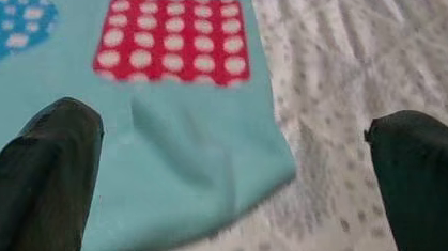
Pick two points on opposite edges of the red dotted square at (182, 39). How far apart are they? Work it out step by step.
Physical size: about 13.5 cm
Endpoints: (102, 35), (246, 43)
Size in pixels = sqrt((246 - 102)^2 + (43 - 35)^2) = 144 px
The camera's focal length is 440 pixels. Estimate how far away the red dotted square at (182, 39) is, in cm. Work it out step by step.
Distance = focal length * physical size / size in pixels = 440 * 13.5 / 144 = 41.2 cm
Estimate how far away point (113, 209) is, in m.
0.260
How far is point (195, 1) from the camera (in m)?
0.460
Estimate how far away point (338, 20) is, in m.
0.465
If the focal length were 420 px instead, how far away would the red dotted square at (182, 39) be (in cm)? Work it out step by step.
Distance = focal length * physical size / size in pixels = 420 * 13.5 / 144 = 39.4 cm
